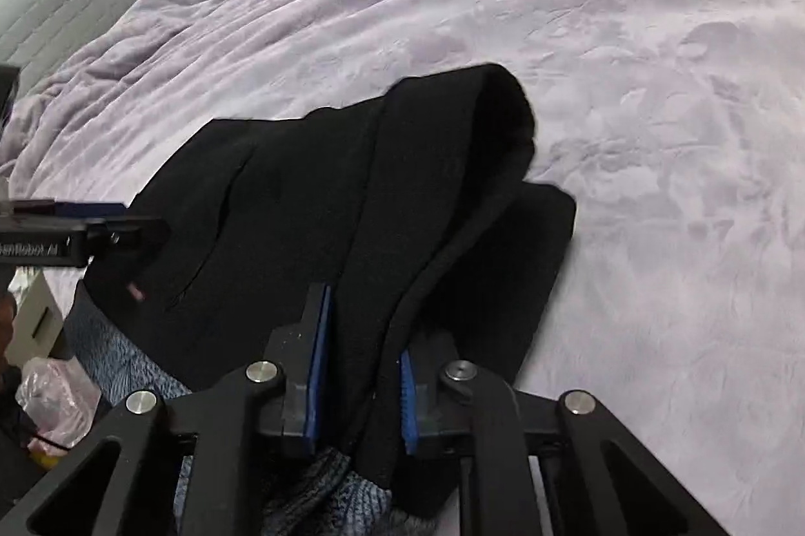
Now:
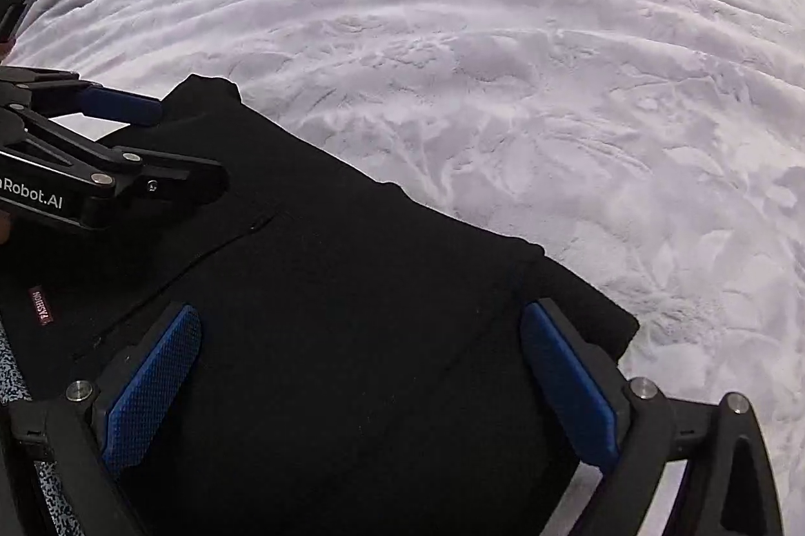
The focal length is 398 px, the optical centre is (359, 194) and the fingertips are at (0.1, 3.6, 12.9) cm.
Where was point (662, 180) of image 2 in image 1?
[581, 75]
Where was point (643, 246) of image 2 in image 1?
[575, 117]
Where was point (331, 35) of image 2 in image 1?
[318, 71]
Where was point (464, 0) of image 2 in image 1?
[407, 11]
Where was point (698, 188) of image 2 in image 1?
[612, 70]
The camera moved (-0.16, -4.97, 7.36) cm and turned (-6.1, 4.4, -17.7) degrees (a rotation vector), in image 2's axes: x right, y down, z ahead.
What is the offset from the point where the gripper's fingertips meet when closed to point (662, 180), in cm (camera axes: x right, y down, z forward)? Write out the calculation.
Match in image 1: (581, 75)
Lens distortion: too large to triangulate
Estimated depth ≈ 15.5 cm
Right of the camera ≈ 15.1 cm
Down from the camera ≈ -0.7 cm
Offset = (right, down, depth) − fingertips = (15.1, -0.7, 15.5) − (0.1, 3.6, 12.9) = (15.0, -4.3, 2.6) cm
If I closed now, would that point be between the fingertips? no
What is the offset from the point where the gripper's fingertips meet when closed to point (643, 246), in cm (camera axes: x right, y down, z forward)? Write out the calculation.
Match in image 1: (575, 117)
Lens distortion: too large to triangulate
Estimated depth ≈ 13.9 cm
Right of the camera ≈ 12.3 cm
Down from the camera ≈ 2.2 cm
Offset = (right, down, depth) − fingertips = (12.3, 2.2, 13.9) − (0.1, 3.6, 12.9) = (12.2, -1.4, 1.0) cm
If I closed now, would that point be between the fingertips? no
